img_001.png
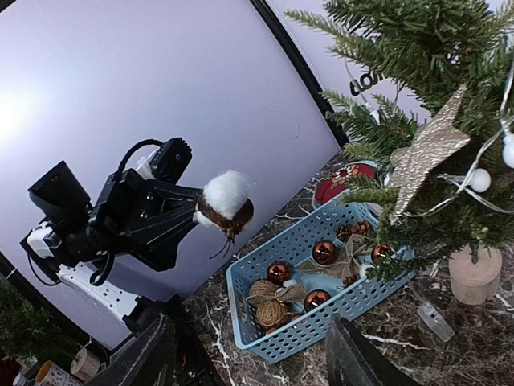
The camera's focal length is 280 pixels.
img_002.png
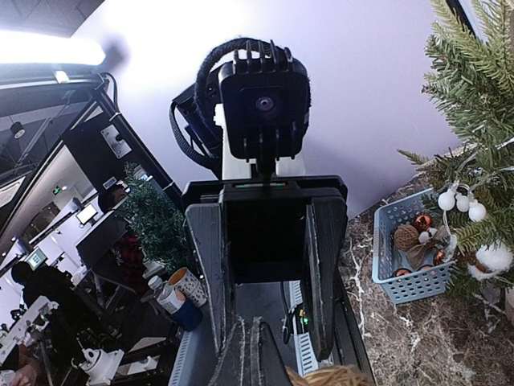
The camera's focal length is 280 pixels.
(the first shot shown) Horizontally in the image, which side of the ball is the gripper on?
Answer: Left
